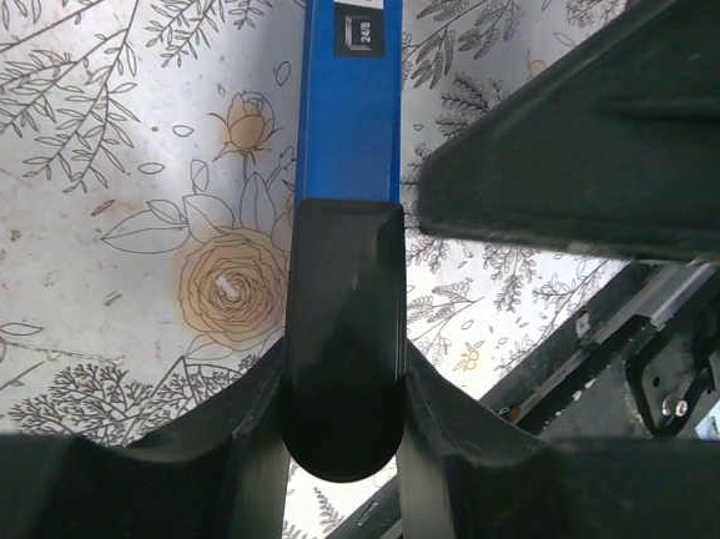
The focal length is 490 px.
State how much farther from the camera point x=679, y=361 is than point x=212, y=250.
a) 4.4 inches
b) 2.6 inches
a
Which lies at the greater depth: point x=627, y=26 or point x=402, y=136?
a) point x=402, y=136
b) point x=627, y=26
a
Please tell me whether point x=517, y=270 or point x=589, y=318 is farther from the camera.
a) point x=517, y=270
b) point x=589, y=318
b
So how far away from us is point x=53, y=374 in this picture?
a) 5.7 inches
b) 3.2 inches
a
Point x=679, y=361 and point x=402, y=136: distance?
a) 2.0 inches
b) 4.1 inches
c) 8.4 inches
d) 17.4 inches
c
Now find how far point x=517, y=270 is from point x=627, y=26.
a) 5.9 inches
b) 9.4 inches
a
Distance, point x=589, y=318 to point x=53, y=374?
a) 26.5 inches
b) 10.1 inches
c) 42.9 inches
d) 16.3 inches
b
